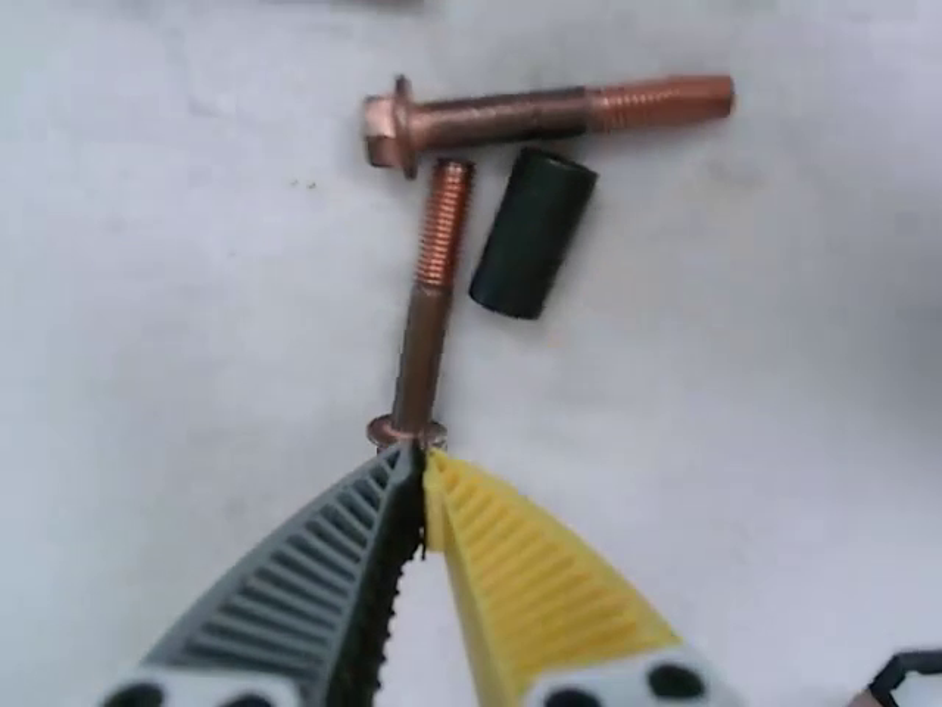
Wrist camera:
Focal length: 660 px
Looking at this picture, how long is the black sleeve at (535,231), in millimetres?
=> 41
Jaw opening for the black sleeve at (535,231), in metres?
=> 0.020
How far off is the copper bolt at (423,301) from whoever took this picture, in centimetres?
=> 17.3
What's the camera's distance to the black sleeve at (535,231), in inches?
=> 6.3
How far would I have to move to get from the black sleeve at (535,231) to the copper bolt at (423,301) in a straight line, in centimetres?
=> 3.5
